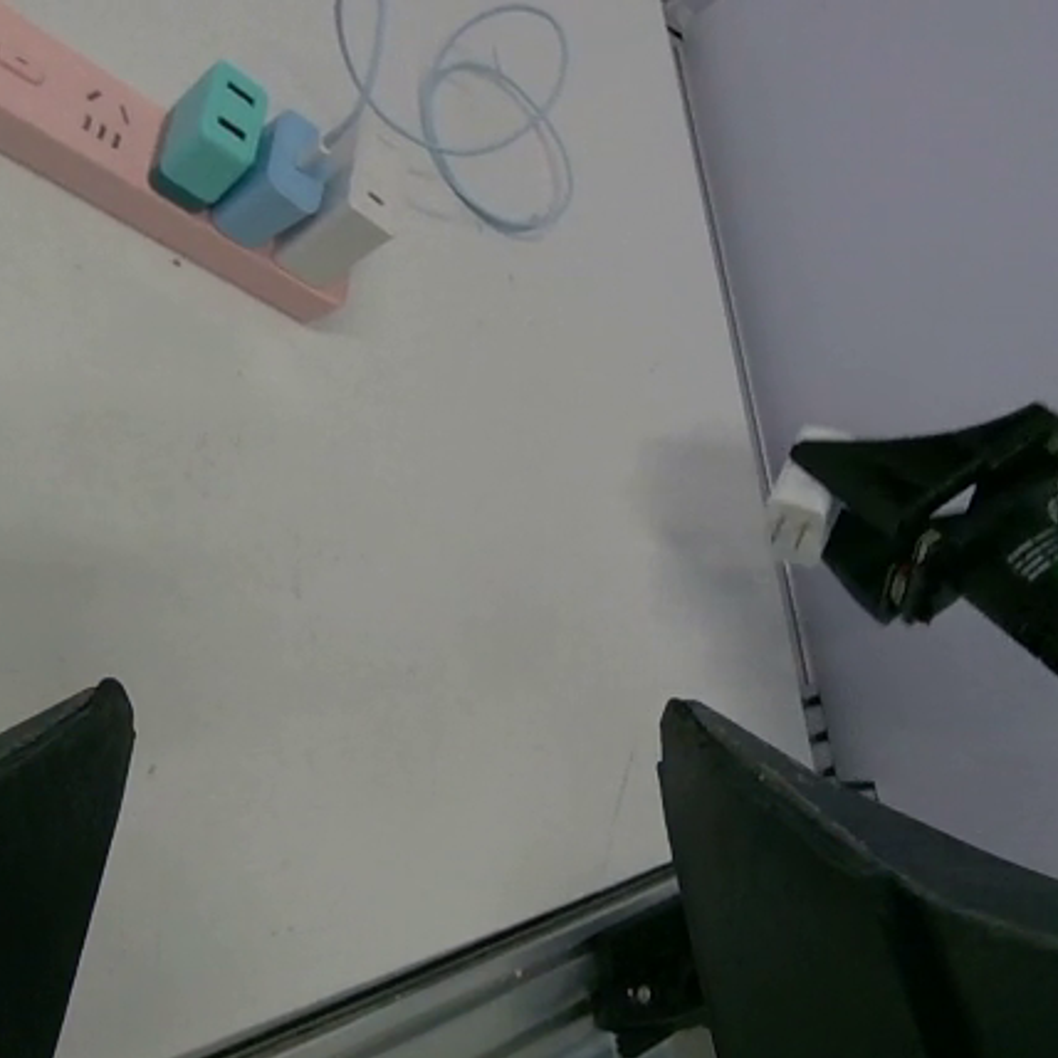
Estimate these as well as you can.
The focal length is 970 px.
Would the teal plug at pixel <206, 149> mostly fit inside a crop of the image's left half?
Yes
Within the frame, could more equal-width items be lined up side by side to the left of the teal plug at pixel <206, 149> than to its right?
No
